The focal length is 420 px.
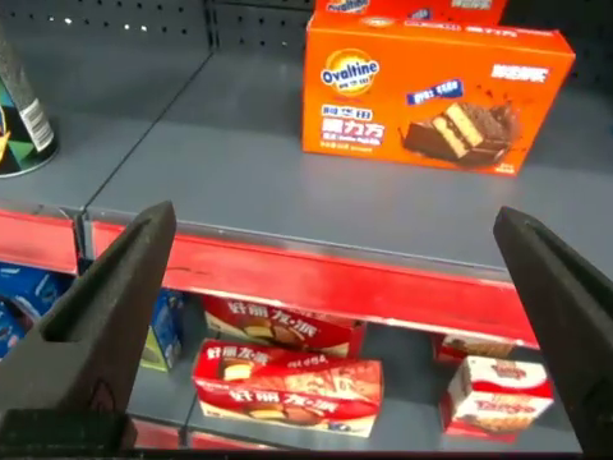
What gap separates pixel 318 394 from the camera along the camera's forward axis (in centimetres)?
51.0

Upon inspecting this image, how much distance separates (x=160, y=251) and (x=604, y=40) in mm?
494

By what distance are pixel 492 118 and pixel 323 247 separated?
0.159 m

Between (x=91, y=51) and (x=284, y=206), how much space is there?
1.113ft

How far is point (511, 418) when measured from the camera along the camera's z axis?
526mm

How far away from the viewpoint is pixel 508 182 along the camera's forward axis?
33.5 cm

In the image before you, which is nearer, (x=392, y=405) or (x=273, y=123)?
(x=273, y=123)

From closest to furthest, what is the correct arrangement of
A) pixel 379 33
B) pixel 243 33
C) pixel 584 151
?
pixel 379 33
pixel 584 151
pixel 243 33

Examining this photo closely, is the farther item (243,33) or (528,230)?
(243,33)

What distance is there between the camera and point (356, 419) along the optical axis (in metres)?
0.538

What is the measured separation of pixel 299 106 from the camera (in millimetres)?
401

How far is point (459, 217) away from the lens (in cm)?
30.1

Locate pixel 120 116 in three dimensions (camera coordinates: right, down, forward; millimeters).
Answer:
(-168, -103, 380)

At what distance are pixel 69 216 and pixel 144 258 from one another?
0.751ft

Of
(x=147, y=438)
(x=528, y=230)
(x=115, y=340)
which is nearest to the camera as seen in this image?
(x=115, y=340)

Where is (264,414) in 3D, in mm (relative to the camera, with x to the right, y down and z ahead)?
(-55, 245, 560)

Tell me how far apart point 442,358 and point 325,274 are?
44.2cm

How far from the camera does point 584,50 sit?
0.424 meters

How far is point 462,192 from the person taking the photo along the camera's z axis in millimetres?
323

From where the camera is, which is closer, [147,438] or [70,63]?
[70,63]

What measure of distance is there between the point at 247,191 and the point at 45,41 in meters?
0.370

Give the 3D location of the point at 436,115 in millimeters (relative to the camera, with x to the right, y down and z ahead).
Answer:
(96, -85, 310)

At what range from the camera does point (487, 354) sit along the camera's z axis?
59.7 centimetres
